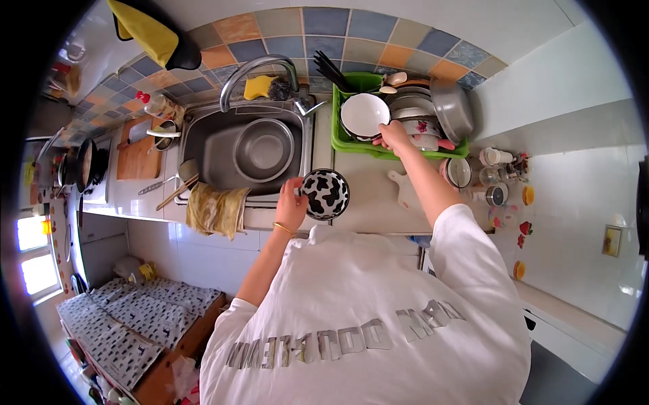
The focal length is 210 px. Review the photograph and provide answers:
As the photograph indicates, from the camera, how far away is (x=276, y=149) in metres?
0.82

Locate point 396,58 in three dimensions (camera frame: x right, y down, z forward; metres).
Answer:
(0.163, -0.398, 0.432)

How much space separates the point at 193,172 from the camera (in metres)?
0.65

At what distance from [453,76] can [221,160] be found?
3.123 feet

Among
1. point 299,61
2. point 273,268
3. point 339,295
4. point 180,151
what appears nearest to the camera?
point 339,295

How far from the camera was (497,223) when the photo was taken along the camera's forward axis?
1.993 feet

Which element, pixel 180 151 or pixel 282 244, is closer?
pixel 282 244

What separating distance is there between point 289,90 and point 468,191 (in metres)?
0.74

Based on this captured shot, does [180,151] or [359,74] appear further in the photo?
[180,151]

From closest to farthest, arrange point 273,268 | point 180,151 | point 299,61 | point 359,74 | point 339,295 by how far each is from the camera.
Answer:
point 339,295
point 273,268
point 299,61
point 359,74
point 180,151

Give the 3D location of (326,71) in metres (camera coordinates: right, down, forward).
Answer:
(-0.021, -0.327, 0.422)

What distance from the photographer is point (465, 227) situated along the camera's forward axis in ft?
1.00

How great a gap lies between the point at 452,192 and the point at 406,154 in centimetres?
12.4

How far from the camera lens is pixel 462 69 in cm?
40.6

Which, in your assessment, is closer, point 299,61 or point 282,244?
point 282,244

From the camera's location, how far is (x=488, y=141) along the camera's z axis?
1.835 ft

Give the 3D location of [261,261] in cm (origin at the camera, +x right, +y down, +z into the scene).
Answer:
(-14.8, 10.8, 39.0)

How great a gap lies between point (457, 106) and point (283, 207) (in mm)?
499

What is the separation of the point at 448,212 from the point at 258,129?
79.0 centimetres

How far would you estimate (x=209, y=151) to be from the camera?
0.79 meters

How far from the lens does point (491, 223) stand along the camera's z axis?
65.1cm

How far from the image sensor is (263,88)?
1.718ft

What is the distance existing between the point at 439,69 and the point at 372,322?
61.9 cm
